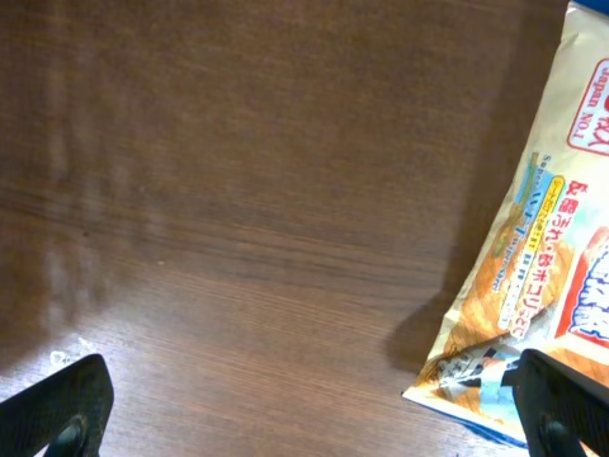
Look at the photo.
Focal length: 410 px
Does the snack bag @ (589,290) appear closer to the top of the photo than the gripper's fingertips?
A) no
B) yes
B)
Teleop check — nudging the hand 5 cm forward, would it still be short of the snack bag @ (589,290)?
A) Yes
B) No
A)
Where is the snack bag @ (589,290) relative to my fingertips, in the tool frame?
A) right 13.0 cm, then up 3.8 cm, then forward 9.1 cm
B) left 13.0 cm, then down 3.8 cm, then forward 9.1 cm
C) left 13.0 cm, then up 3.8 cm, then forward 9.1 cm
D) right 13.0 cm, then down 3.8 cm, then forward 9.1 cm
D)
